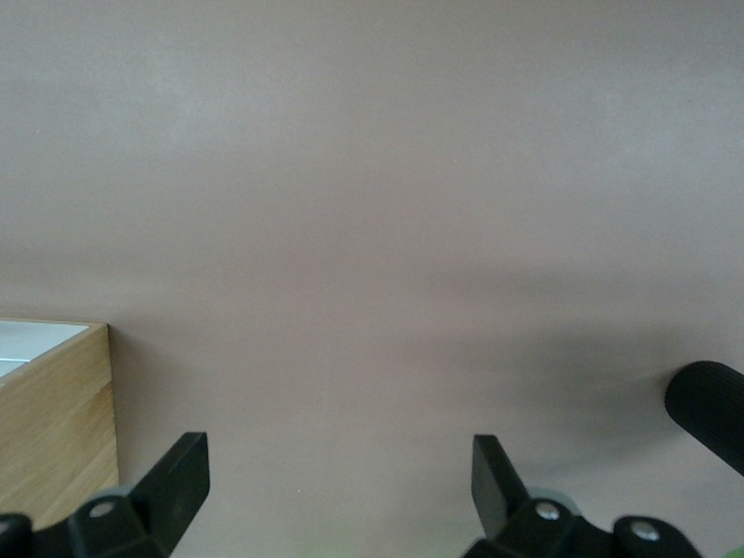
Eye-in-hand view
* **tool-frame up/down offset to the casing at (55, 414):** 4.2 inches down.
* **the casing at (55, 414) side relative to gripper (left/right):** Left.
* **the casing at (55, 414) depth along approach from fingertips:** 10.8 inches.
